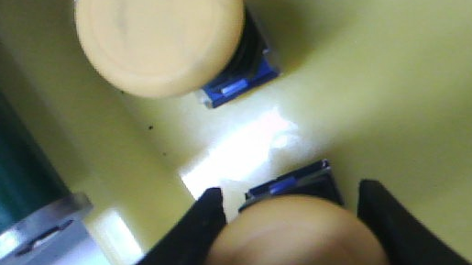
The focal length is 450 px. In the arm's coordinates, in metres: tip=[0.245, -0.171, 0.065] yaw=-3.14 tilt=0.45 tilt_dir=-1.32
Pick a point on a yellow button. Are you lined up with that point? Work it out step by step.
Yellow button: at (159, 6)
Spot straight below the gripper: (299, 220)
Error right in the image: about -0.028 m
Error up in the image: about 0.051 m
Image right, in the arm's axes = (cos(yaw), sin(yaw)) = (cos(-3.14), sin(-3.14)) = (-1.000, -0.002)
Image up, in the arm's axes = (-sin(yaw), cos(yaw)) = (0.002, -1.000)
Move = error right * image right + error up * image up = -0.028 * (-1.000, -0.002) + 0.051 * (0.002, -1.000) = (0.028, -0.051) m
New position = tip + move = (0.245, -0.171) + (0.028, -0.051) = (0.273, -0.222) m
Distance to move = sqrt(0.028^2 + (-0.051)^2) = 0.058 m
Lined up (within 0.02 m)? 0.058 >= 0.02, so no
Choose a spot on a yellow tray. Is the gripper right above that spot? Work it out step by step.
Yellow tray: at (432, 57)
Spot straight below the gripper: (299, 220)
Error right in the image: about 0.044 m
Error up in the image: about 0.049 m
Image right, in the arm's axes = (cos(yaw), sin(yaw)) = (cos(-3.14), sin(-3.14)) = (-1.000, -0.002)
Image up, in the arm's axes = (-sin(yaw), cos(yaw)) = (0.002, -1.000)
Move = error right * image right + error up * image up = 0.044 * (-1.000, -0.002) + 0.049 * (0.002, -1.000) = (-0.044, -0.049) m
New position = tip + move = (0.245, -0.171) + (-0.044, -0.049) = (0.201, -0.220) m
Distance to move = sqrt((-0.044)^2 + (-0.049)^2) = 0.066 m
Lined up (within 0.02 m)? 0.066 >= 0.02, so no
